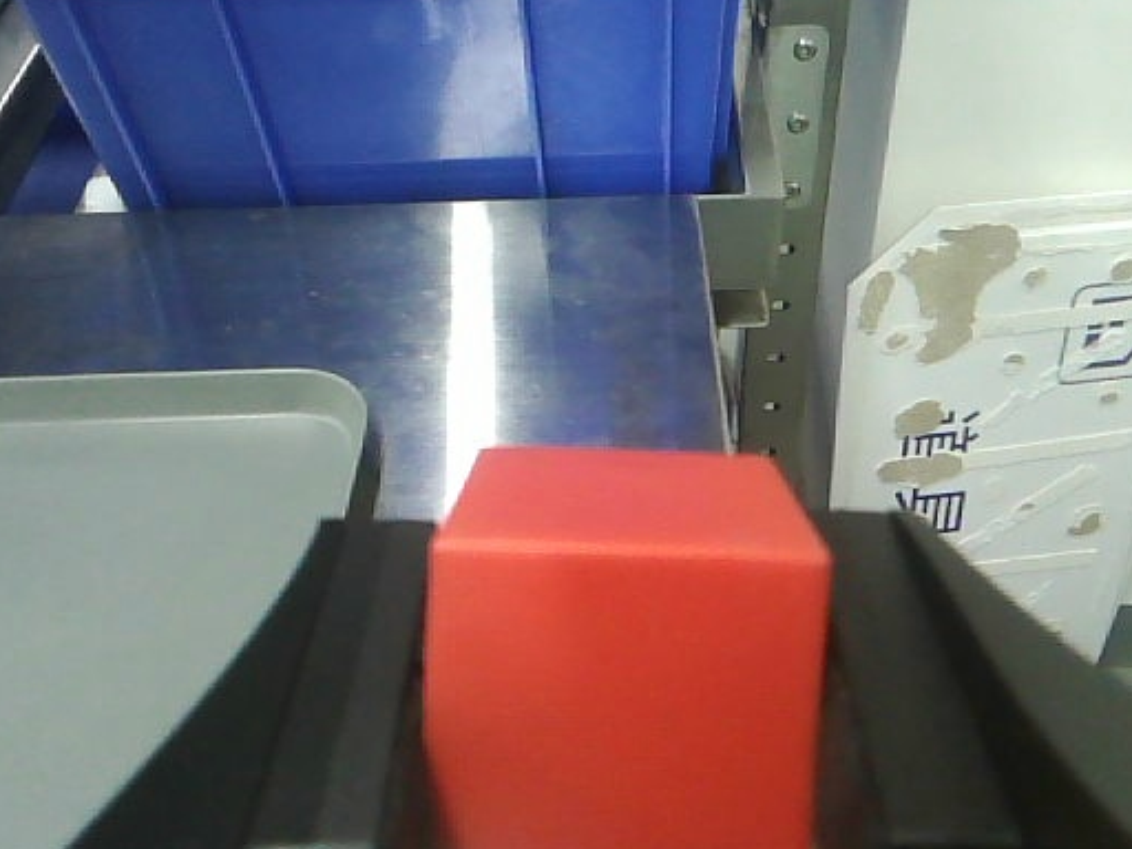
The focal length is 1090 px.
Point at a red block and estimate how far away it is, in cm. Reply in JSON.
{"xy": [626, 575], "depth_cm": 8.6}
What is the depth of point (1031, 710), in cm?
7.5
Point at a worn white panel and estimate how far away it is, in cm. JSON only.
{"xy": [1035, 396], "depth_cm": 93.7}
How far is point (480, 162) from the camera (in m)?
0.56
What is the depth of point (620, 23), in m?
0.50
